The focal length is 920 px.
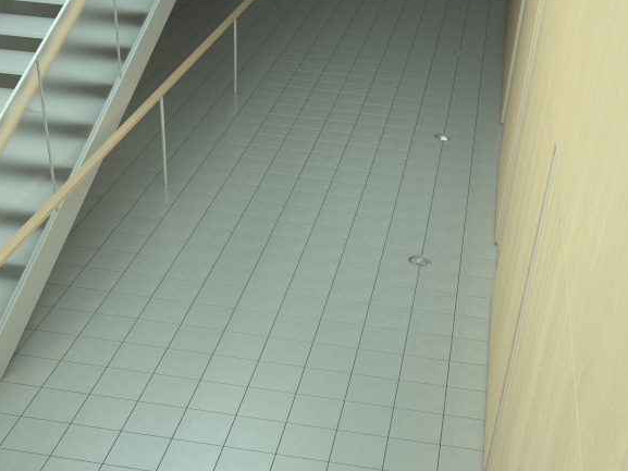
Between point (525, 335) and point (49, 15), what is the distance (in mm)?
7228

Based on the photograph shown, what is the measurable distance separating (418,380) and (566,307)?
3.22m

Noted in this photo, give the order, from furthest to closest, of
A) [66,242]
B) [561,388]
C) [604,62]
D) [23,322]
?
1. [66,242]
2. [23,322]
3. [604,62]
4. [561,388]

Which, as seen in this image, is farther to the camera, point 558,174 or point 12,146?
point 12,146

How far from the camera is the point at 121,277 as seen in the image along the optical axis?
727 cm

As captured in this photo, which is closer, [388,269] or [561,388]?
[561,388]

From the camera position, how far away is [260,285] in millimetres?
7267

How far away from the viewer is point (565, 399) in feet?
8.98

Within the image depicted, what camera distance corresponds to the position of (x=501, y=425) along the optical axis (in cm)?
499

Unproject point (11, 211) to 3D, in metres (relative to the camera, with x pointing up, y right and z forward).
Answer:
(0.14, -1.92, 6.06)

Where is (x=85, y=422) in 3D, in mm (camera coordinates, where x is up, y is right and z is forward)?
(-1138, -1413, 5600)

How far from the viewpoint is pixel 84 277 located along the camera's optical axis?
7.24m

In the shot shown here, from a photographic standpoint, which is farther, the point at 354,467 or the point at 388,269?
the point at 388,269

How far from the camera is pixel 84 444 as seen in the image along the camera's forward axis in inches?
213

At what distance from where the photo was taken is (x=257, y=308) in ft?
22.8

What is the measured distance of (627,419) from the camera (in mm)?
1879

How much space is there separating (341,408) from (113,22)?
3631 mm

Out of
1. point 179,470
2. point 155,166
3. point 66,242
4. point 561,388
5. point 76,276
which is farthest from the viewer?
point 155,166

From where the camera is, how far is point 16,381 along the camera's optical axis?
19.6 feet

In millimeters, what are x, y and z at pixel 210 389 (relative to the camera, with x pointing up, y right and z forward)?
(-997, -676, 5978)

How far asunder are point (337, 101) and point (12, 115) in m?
5.68

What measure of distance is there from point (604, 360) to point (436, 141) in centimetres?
811

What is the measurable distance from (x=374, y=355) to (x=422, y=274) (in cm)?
130
